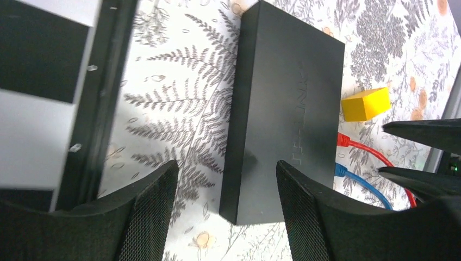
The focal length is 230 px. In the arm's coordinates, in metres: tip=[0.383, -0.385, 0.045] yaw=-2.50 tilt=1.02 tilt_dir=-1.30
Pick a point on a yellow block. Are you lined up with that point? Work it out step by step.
Yellow block: pixel (367, 103)
Going straight down, the gripper lands at: (209, 159)
Offset right in the picture ≈ 0.161 m
Offset up in the picture ≈ 0.052 m
Picture right, in the arm's axes = (cos(yaw), sin(yaw)) = (cos(-2.50), sin(-2.50)) = (-0.801, -0.598)
Picture up, in the arm's axes = (-sin(yaw), cos(yaw)) = (0.598, -0.801)
Move = offset right * picture right + offset up * picture up = 0.161 * (-0.801, -0.598) + 0.052 * (0.598, -0.801) = (-0.098, -0.138) m
Target = tip + move = (0.383, -0.385) + (-0.098, -0.138) = (0.285, -0.523) m
Distance to move = sqrt((-0.098)^2 + (-0.138)^2) = 0.169 m
Lined up (within 0.02 m)? 0.169 >= 0.02, so no
